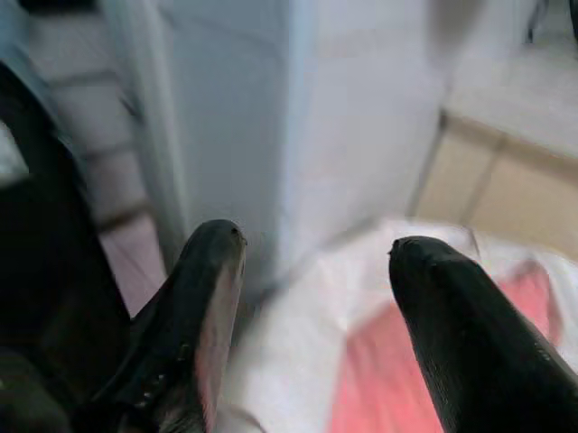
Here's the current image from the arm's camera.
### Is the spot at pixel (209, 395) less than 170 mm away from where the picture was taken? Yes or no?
yes

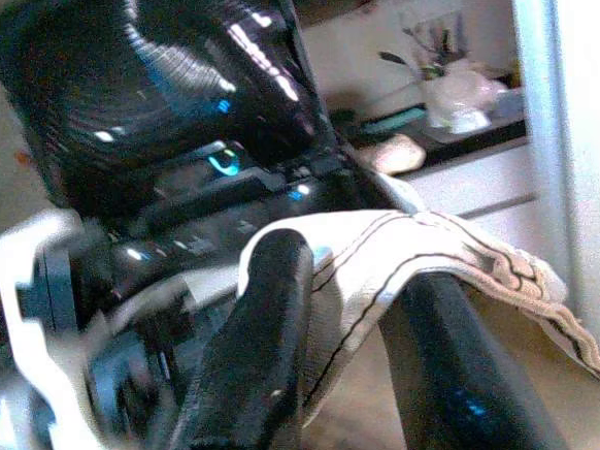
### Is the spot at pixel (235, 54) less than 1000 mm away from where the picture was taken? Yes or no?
yes

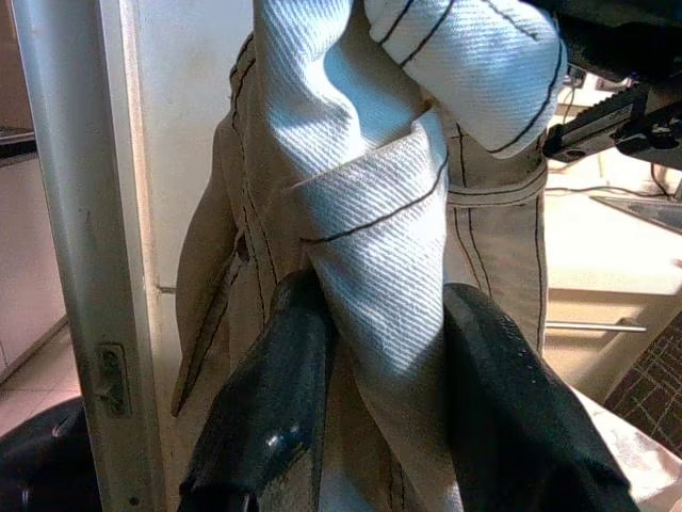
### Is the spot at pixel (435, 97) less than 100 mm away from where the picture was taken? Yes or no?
yes

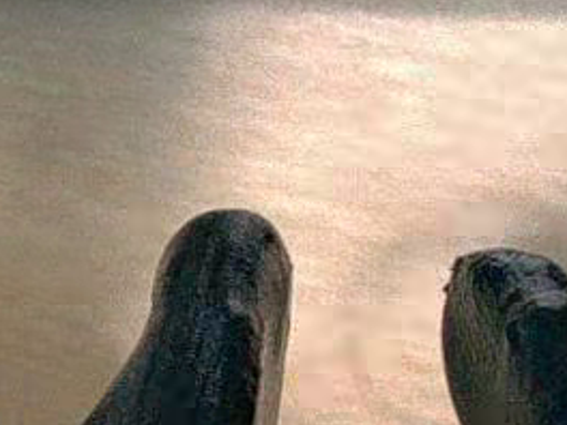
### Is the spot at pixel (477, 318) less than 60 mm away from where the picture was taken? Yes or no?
no

